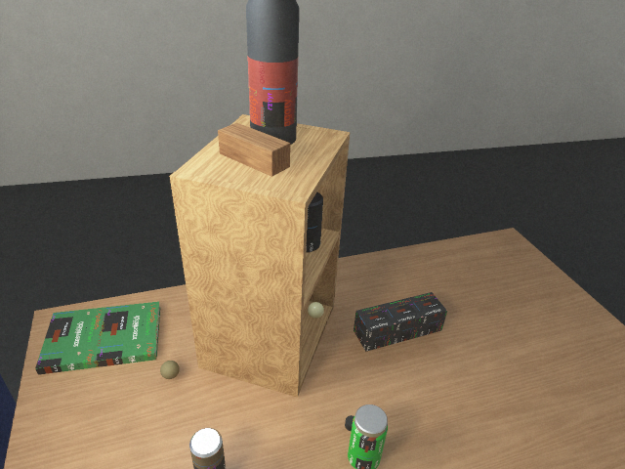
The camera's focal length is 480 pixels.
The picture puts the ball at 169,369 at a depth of 1020 millimetres.
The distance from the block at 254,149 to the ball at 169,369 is 528 millimetres.
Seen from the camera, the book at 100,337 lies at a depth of 1102 millimetres.
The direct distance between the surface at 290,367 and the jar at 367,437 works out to 215 millimetres.
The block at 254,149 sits 796 millimetres from the camera.
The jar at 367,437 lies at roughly 829 millimetres from the camera.
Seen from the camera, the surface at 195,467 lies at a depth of 798 millimetres.
